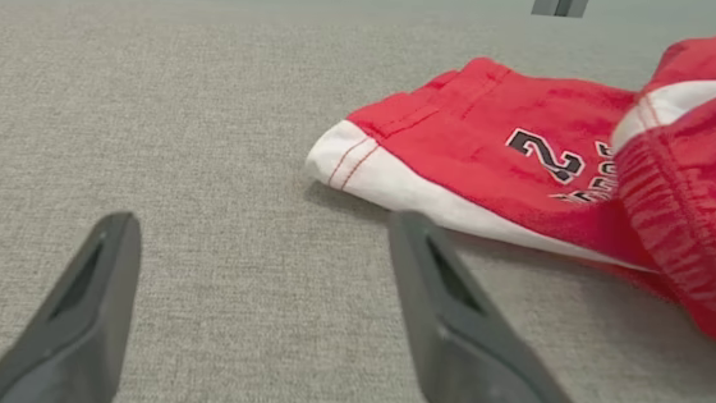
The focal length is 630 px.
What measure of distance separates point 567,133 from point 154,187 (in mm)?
181

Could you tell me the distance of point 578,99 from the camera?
305 mm

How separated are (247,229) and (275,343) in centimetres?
5.1

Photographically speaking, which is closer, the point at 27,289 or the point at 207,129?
the point at 27,289

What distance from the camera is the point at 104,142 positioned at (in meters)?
0.259

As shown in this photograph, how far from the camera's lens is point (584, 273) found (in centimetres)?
22.9

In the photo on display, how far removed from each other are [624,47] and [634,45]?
1.1cm

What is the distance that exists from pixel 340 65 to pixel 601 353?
19.9 centimetres

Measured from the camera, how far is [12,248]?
0.207 metres

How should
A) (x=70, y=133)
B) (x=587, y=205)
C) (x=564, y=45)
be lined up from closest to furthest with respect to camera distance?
(x=587, y=205)
(x=70, y=133)
(x=564, y=45)

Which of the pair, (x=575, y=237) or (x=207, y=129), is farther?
(x=207, y=129)

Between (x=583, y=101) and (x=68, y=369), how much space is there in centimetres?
27.8

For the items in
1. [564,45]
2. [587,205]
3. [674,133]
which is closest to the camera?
[674,133]

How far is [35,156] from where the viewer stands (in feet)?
0.809

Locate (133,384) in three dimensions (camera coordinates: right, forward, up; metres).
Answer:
(-0.064, 0.174, -0.052)

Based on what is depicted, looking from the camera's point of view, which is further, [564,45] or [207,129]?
[564,45]

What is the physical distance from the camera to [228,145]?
266mm

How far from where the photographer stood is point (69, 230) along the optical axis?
21.5 cm

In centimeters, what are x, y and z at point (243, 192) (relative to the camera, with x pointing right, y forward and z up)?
(-4.5, 24.2, 0.4)

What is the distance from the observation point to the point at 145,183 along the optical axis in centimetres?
23.9

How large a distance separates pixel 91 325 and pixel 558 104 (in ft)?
0.855

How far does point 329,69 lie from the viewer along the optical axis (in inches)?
13.17

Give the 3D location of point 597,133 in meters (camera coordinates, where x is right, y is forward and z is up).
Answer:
(0.105, 0.291, 0.031)
